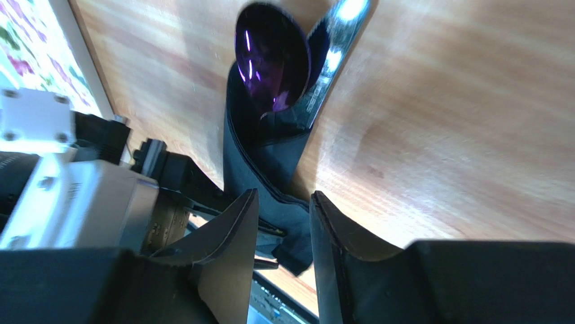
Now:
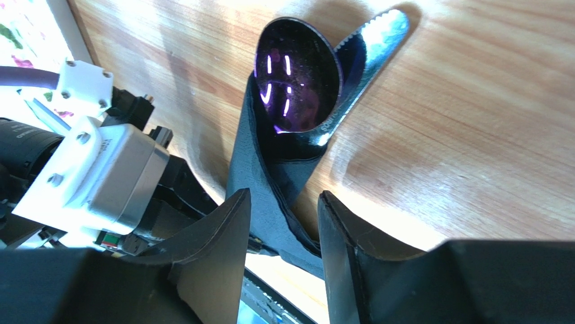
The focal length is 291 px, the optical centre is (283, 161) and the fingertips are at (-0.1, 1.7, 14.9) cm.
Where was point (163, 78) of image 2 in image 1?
[163, 75]
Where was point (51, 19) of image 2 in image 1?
[53, 19]
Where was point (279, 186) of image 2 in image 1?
[267, 175]
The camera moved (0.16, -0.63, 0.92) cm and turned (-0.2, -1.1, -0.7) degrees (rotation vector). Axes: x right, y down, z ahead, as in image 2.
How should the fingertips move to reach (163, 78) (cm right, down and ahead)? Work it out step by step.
Match in image 1: (163, 75)
Lens distortion: small
Without the rotation = (163, 75) rotated by (0.2, 1.1, 0.7) degrees = (170, 73)
Disparity in x = 170 - 163 = 7 px, too small to triangulate
Depth ≈ 20.4 cm
Right of the camera = (x - centre x) * depth / focal length = (163 - 283) * 20.4 / 291 = -8.4 cm
Down from the camera = (y - centre y) * depth / focal length = (78 - 161) * 20.4 / 291 = -5.8 cm
From the fingertips = (right, down, depth) - fingertips = (-8.4, -5.8, 20.4) - (-0.1, 1.7, 14.9) = (-8.3, -7.5, 5.5) cm
Between the fingers? no
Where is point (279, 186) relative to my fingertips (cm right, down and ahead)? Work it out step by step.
Match in image 1: (267, 175)
Lens distortion: too large to triangulate
Depth ≈ 18.2 cm
Right of the camera = (x - centre x) * depth / focal length = (279 - 283) * 18.2 / 291 = -0.3 cm
Down from the camera = (y - centre y) * depth / focal length = (186 - 161) * 18.2 / 291 = 1.6 cm
From the fingertips = (right, down, depth) - fingertips = (-0.3, 1.6, 18.2) - (-0.1, 1.7, 14.9) = (-0.2, -0.1, 3.3) cm
Between the fingers? no
